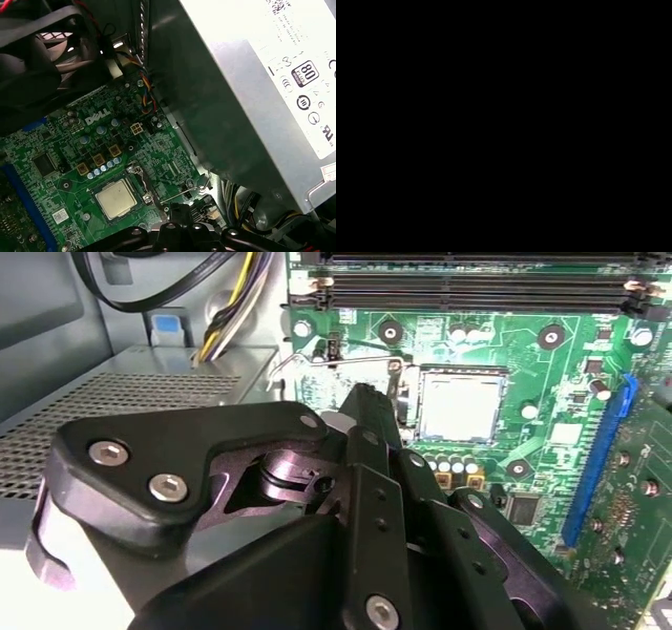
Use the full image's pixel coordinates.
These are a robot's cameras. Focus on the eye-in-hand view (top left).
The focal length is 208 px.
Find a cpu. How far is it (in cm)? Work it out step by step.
Position in the image: (114, 198)
Endpoints: (101, 207), (132, 190)
Size in pixels = √((132 - 101)² + (207 - 190)²) = 35 px
Real size ≈ 3.5 cm
Depth = focal length · real size / size in pixels = 208 · 3.5 / 35 = 20.8 cm
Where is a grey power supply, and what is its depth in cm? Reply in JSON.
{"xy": [251, 84], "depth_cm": 8.8}
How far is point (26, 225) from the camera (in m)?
0.183
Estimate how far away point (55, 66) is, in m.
0.123
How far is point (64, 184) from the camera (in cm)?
21.0
